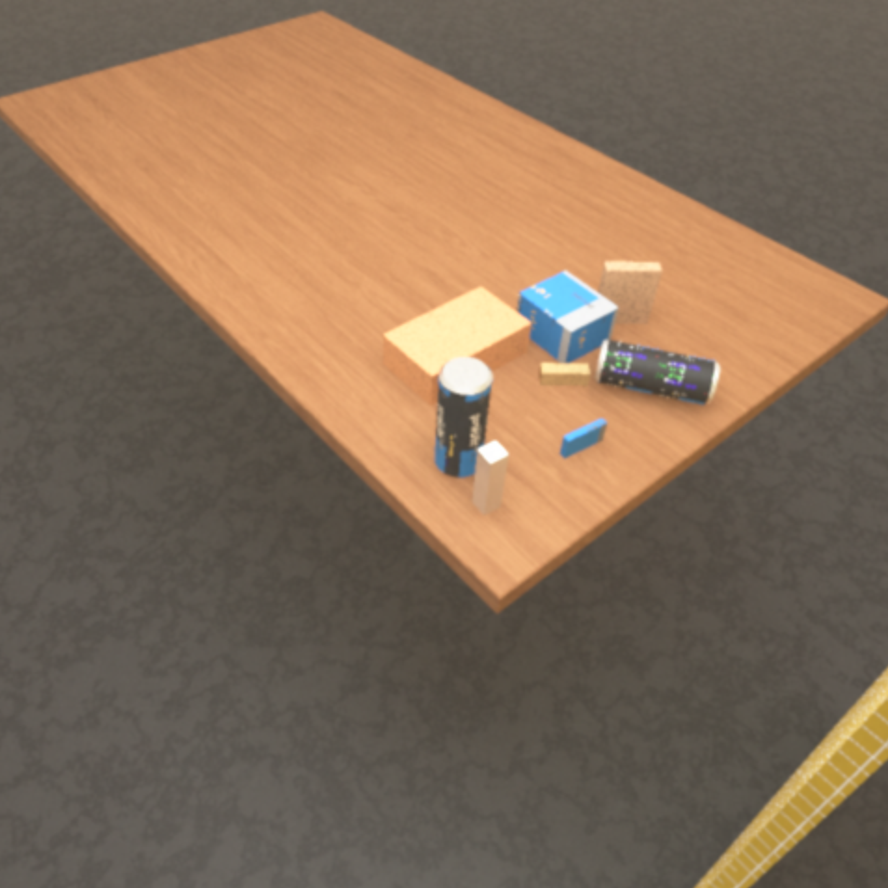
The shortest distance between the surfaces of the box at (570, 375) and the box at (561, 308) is 1.8 cm.
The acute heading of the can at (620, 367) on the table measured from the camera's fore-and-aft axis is 77 degrees.
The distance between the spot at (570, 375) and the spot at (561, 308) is 8.8 cm.
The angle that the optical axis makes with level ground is 48 degrees.
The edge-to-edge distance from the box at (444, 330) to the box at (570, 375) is 3.9 cm.
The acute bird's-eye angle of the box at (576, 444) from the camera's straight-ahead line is 55 degrees.
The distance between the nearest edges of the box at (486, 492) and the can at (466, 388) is 2.7 cm.
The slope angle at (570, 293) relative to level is 0 degrees.
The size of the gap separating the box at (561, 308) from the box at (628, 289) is 1.0 cm.
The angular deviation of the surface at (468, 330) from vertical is 90 degrees.
